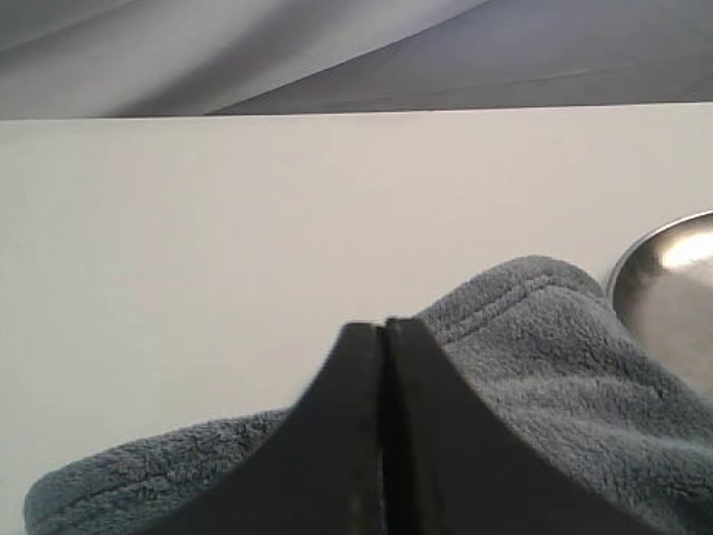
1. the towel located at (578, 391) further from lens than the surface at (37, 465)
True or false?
false
